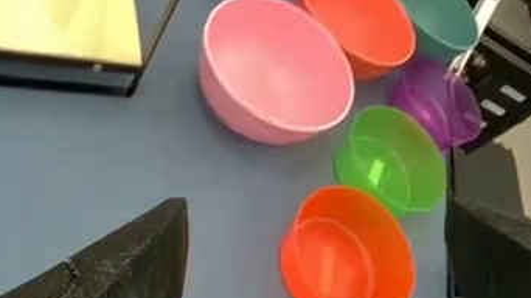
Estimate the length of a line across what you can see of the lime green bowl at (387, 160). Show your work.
Actual size ≈ 11.2 cm
Opposite edges: (350, 135), (444, 189)
Size in the image = √((444 - 350)² + (189 - 135)²) = 108 px
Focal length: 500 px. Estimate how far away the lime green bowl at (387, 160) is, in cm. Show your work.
Depth = focal length × actual size / size in the image = 500 × 11.2 / 108 = 51.9 cm
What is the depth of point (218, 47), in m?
0.46
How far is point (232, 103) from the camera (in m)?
0.41
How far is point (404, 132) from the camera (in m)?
0.55
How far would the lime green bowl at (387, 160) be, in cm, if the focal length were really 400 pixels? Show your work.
Depth = focal length × actual size / size in the image = 400 × 11.2 / 108 = 41.5 cm
